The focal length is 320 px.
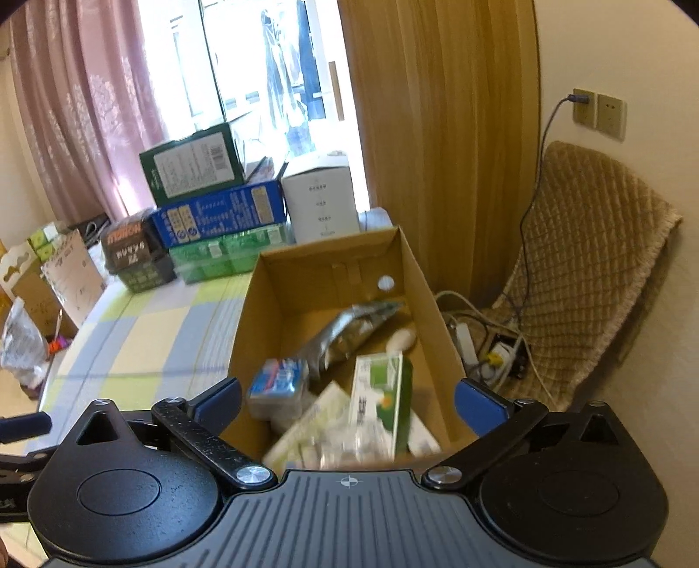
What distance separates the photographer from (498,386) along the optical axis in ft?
2.20

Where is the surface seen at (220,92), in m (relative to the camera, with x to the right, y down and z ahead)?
(-0.664, -1.100, 1.377)

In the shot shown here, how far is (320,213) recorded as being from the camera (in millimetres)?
615

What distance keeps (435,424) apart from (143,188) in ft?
5.83

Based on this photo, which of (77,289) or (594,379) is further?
(77,289)

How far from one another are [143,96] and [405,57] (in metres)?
1.32

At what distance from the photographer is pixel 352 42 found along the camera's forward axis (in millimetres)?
543

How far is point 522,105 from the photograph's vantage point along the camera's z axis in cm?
64.4

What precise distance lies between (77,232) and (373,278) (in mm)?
1525

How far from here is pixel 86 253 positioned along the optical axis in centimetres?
122.2

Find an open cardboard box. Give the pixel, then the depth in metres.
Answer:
(250, 331), 0.378 metres

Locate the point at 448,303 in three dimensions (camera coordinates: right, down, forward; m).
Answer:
(0.311, 0.004, 0.975)

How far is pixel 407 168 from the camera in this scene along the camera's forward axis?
2.449 ft

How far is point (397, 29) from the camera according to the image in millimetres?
525

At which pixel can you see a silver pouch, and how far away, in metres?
(349,331), 0.432 metres

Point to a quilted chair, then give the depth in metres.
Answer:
(590, 261), 0.548 metres

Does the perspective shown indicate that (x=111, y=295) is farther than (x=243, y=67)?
No

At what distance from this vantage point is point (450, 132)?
692mm

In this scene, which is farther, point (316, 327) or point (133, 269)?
point (133, 269)
